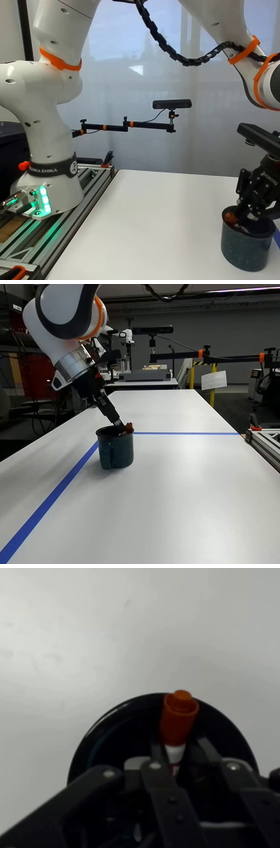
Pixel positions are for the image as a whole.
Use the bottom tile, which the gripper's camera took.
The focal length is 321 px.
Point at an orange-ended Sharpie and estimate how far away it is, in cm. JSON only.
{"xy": [178, 726], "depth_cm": 15.5}
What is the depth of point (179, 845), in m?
0.077
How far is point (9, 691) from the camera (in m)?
0.255
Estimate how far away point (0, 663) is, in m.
0.257
